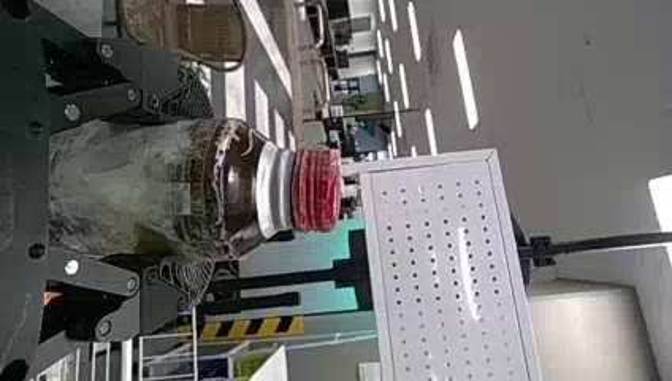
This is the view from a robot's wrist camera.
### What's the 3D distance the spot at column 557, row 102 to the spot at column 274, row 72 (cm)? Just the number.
437.4

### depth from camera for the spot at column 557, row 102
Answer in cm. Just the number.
249.1

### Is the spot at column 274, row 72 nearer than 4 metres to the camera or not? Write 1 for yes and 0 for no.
0

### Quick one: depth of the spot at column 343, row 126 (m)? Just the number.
9.660

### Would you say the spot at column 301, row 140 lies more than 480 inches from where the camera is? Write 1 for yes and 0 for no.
0

